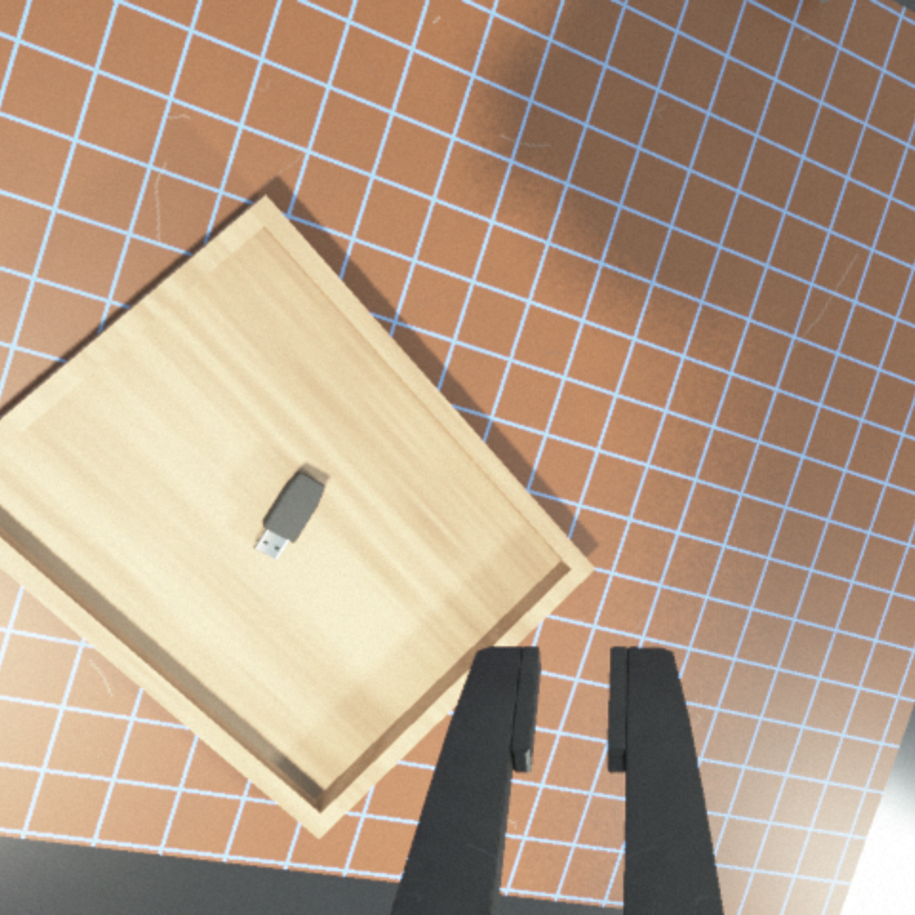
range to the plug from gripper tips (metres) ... 0.20
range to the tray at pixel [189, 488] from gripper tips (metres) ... 0.21
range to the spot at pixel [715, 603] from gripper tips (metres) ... 0.25
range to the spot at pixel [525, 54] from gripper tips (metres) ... 0.24
